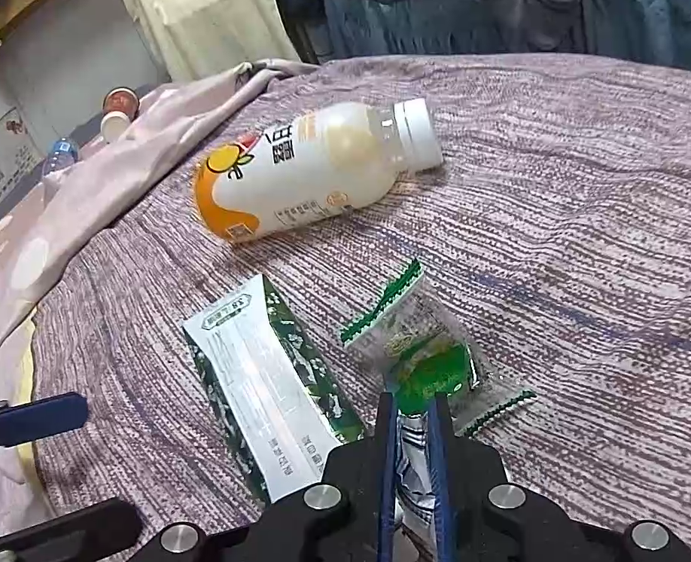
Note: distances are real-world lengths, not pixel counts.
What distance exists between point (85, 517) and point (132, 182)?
1.588 feet

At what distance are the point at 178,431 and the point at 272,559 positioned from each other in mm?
173

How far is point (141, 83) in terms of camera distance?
180.5cm

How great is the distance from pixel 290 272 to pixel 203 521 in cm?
13.7

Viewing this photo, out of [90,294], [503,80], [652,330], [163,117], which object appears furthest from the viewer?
[163,117]

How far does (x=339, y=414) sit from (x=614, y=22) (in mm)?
682

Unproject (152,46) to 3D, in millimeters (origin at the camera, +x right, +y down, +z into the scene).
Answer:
(-666, -769, 1306)

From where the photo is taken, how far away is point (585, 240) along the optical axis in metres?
0.170

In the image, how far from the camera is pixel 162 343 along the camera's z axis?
10.00 inches

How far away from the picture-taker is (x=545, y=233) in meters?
0.188

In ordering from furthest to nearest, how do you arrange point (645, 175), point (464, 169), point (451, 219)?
point (464, 169)
point (451, 219)
point (645, 175)

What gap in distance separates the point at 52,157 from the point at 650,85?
3.284ft

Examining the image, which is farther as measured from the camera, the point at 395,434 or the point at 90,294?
the point at 90,294

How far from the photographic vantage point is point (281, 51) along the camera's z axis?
136.8 cm

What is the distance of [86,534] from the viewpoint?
4.18 inches

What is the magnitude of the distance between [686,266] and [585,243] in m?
0.043

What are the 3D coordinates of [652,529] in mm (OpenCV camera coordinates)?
(51, 43, 58)

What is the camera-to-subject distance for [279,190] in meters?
0.242

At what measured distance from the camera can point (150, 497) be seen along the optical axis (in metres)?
0.188

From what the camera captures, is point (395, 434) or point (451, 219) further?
point (451, 219)

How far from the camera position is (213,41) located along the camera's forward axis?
4.286ft

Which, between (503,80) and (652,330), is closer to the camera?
(652,330)

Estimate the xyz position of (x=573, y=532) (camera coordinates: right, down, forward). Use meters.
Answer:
(0.037, 0.043, 0.063)
